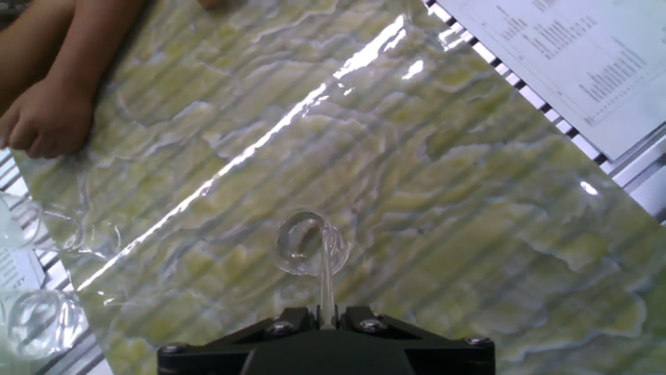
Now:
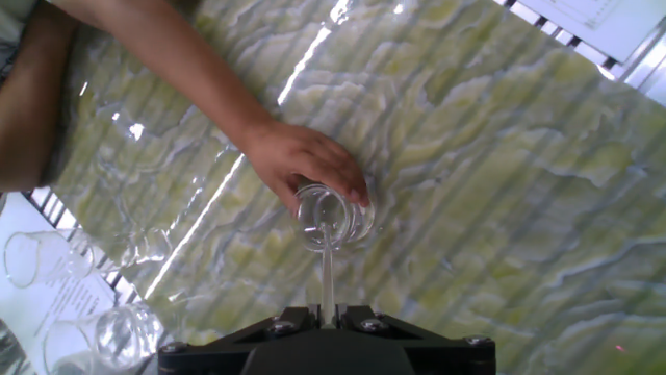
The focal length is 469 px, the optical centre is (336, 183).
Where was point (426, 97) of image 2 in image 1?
[425, 150]
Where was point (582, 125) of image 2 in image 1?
[567, 209]
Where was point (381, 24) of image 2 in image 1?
[397, 75]
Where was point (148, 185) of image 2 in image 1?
[118, 172]
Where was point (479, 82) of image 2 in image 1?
[478, 148]
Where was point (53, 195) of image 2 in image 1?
[11, 159]
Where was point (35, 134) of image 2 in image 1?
[18, 92]
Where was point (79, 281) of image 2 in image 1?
[8, 255]
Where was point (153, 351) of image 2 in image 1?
[67, 346]
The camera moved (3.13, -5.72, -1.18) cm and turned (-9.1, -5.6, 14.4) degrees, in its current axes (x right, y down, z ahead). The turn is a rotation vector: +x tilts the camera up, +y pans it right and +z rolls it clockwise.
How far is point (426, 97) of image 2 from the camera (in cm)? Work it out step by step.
In image 1: (425, 150)
Lens distortion: small
Without the rotation = (425, 150) rotated by (9.1, 5.6, -14.4) degrees = (455, 44)
Shift in y = 44 - 97 = -53 px
Pixels from centre = 44 - 183 = -139 px
Depth = (focal length * move down - pixels from centre * move ahead) / shift = (469 * (-5.72) - (-139) * (-1.18)) / (-53) = (-2682.68 - 164.02) / (-53) = -2846.7 / (-53) = 53.7 cm
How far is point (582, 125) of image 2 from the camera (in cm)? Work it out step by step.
In image 1: (567, 209)
Lens distortion: small
Without the rotation = (567, 209) rotated by (9.1, 5.6, -14.4) degrees = (620, 66)
Shift in y = 66 - 125 = -59 px
Pixels from centre = 66 - 183 = -117 px
Depth = (focal length * move down - pixels from centre * move ahead) / shift = (469 * (-5.72) - (-117) * (-1.18)) / (-59) = (-2682.68 - 138.06) / (-59) = -2820.74 / (-59) = 47.8 cm
